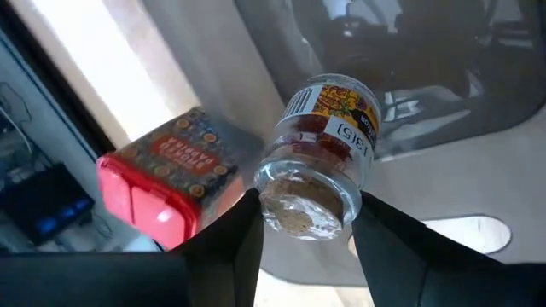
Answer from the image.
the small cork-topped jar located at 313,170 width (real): 3.6 cm
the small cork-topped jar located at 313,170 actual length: 6.6 cm
